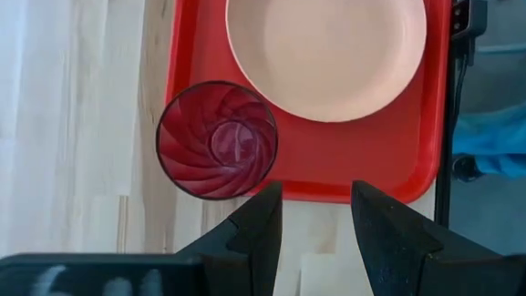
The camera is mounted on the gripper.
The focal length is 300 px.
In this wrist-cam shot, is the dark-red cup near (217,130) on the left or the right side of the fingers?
The answer is left.

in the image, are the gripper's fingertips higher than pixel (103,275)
Yes.

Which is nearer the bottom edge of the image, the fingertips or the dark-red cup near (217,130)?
The fingertips are closer to the bottom edge than the dark-red cup near (217,130).

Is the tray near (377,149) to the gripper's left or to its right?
My answer: right.

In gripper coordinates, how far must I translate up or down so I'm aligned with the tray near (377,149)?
Move 9.1 cm down.

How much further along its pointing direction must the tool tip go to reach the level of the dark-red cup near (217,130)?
13.2 cm.

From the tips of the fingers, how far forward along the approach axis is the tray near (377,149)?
Estimated 28.3 cm.

